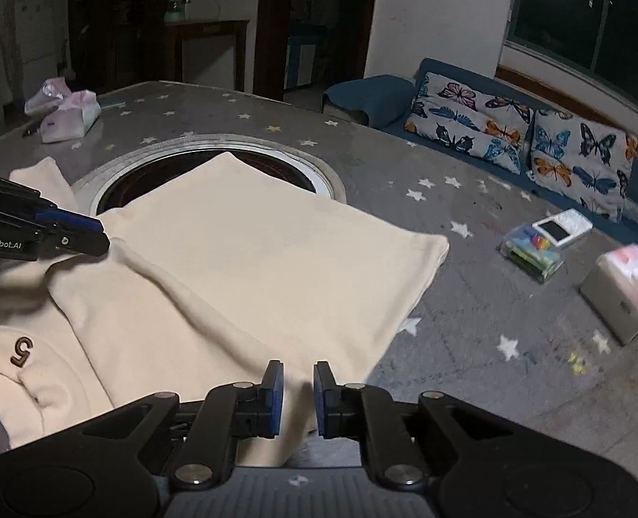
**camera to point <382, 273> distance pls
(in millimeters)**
About 282 millimeters.

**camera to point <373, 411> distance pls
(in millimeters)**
About 81 millimeters.

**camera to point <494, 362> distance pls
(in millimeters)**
About 235 millimeters.

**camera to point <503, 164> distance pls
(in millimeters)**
About 1493 millimeters.

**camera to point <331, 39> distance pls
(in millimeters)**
About 3322 millimeters.

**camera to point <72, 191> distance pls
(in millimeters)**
About 346 millimeters.

